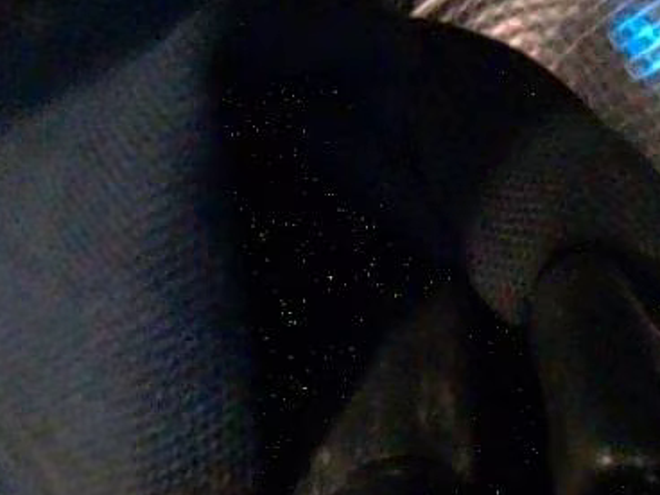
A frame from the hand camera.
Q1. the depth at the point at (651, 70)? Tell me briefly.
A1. Approximately 47cm.

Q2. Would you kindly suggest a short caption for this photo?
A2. Dim close-up of dark textured surfaces

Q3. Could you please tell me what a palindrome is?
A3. A palindrome is a word or phrase that reads the same forwards and backwards, such as "level".

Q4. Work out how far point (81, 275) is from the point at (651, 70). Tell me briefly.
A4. Close to 48cm.

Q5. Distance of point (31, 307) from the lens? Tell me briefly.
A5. Around 7cm.

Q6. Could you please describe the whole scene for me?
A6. The photo is a very dark, grainy close-up, with a bluish-grey textured surface on the left and a black area scattered with tiny bright specks in the middle. Dark rounded shapes, which may be parts of the gripper, are at the lower right. A lighter, shiny-looking area with a bright blue patch is in the top right corner.

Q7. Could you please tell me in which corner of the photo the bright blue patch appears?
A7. The top right corner

